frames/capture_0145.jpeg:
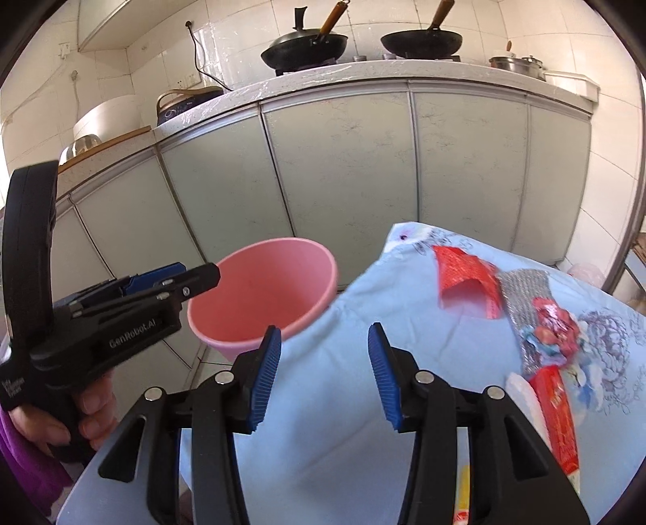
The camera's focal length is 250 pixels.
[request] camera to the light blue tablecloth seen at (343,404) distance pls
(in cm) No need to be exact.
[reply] 19
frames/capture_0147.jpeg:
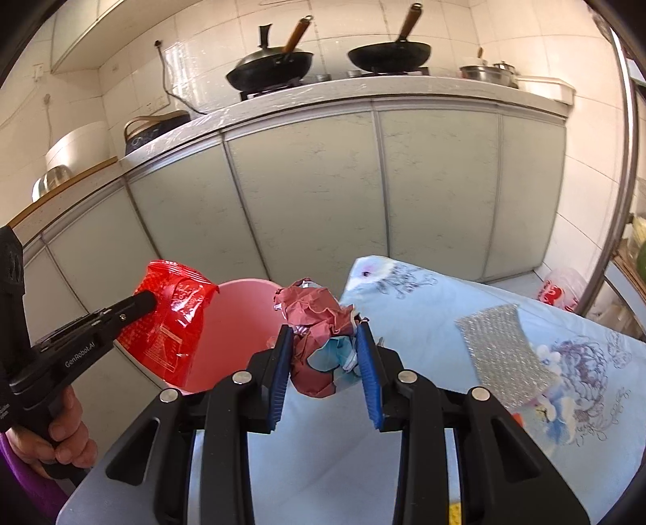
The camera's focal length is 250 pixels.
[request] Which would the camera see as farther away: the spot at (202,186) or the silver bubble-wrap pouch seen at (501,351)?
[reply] spot at (202,186)
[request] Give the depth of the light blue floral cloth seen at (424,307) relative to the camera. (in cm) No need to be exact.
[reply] 30
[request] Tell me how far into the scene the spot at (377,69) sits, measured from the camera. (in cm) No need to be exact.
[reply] 62
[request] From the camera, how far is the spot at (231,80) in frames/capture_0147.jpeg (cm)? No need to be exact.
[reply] 65
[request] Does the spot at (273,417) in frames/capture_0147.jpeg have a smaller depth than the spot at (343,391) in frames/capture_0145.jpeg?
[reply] yep
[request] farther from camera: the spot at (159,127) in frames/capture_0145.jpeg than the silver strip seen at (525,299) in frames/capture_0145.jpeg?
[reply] yep
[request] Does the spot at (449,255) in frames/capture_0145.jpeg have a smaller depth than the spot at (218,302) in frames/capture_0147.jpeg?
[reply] yep
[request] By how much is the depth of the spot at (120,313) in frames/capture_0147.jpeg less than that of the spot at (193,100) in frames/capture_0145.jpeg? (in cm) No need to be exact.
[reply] 51
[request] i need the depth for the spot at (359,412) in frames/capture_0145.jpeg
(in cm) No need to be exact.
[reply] 19
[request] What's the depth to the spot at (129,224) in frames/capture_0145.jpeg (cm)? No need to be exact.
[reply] 53
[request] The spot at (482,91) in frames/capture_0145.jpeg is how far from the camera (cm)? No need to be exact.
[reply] 44
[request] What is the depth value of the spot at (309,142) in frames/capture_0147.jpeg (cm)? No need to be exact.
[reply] 57
